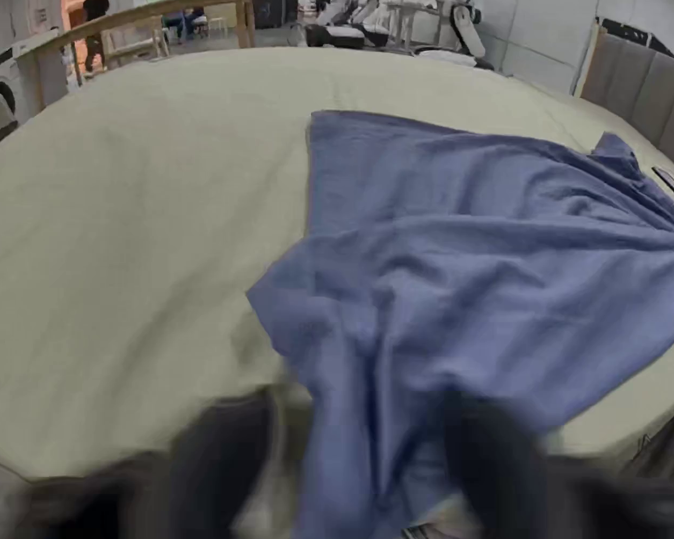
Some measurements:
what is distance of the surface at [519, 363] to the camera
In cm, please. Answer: Estimated at 14 centimetres.
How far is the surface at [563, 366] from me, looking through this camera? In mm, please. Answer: Roughly 141 millimetres.
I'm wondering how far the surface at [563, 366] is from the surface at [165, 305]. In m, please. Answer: Approximately 0.23 metres.
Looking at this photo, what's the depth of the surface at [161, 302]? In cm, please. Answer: It's 15 centimetres away.
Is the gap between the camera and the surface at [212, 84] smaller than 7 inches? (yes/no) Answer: no
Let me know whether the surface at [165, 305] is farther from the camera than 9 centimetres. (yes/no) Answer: yes
